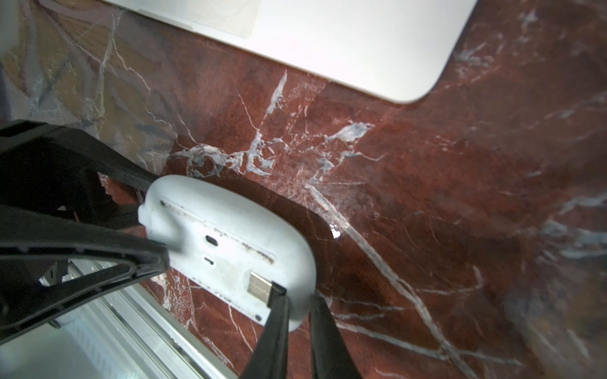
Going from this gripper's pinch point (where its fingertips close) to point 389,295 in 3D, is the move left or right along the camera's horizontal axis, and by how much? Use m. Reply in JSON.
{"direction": "right", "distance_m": 0.042}

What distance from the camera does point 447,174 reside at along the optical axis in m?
0.085

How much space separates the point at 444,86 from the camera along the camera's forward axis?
0.082 m

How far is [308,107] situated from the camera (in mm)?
106

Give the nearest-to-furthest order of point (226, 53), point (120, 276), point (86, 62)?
1. point (120, 276)
2. point (226, 53)
3. point (86, 62)

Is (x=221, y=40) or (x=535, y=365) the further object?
(x=221, y=40)

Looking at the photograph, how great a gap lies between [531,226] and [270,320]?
0.099 metres

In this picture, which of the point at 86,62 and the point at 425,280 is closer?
the point at 425,280

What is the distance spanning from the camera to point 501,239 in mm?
80

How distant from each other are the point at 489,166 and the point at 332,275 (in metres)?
0.080

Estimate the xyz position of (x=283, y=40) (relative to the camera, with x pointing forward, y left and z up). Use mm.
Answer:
(97, 7, 62)

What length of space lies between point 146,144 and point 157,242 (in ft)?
0.310

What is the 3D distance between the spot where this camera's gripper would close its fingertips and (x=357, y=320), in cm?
3.4

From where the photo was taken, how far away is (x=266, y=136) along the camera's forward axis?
0.387 feet

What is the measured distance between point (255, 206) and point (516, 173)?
0.106 metres

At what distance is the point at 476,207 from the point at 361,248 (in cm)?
4.8

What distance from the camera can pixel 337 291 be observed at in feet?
0.361

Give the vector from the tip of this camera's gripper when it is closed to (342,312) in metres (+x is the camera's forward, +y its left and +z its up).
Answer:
(0.015, -0.022, -0.010)

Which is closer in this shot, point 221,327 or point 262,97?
point 262,97

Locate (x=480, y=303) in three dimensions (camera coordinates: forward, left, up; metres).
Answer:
(0.085, -0.073, -0.044)

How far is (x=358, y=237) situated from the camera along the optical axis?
0.337ft

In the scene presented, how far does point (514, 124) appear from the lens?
75 millimetres

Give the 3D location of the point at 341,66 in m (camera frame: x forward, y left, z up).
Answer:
(0.087, -0.017, 0.046)

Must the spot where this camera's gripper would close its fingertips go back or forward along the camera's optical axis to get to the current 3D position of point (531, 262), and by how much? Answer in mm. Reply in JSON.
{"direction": "back", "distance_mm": 18}

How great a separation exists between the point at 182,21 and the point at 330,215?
13.2 cm

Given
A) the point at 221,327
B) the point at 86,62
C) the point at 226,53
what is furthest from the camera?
the point at 86,62

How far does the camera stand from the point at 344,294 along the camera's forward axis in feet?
0.357
